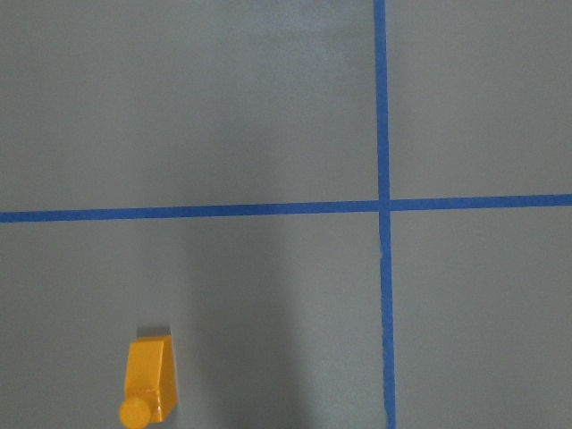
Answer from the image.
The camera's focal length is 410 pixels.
how far is it the surface at (227, 268) to the surface at (467, 91)
[A] 53.8 centimetres [B] 26.7 centimetres
Answer: [B] 26.7 centimetres
Camera distance of the surface at (227, 268)?
[A] 9.0 centimetres [B] 38.0 centimetres [C] 18.5 centimetres
Answer: [B] 38.0 centimetres
Range to the surface at (14, 27)?
[A] 39.2 centimetres [B] 83.0 centimetres
Answer: [A] 39.2 centimetres
Depth of the surface at (467, 91) from the viewer?
[A] 12.7 centimetres [B] 61.9 centimetres [C] 21.6 centimetres [D] 36.5 centimetres
Answer: [D] 36.5 centimetres
The surface at (206, 47) is how far from the camera?
[A] 38.0 centimetres [B] 60.8 centimetres
Answer: [A] 38.0 centimetres
How far is the surface at (402, 323) from the surface at (206, 47)?
[A] 57.0 centimetres [B] 30.8 centimetres
Answer: [B] 30.8 centimetres
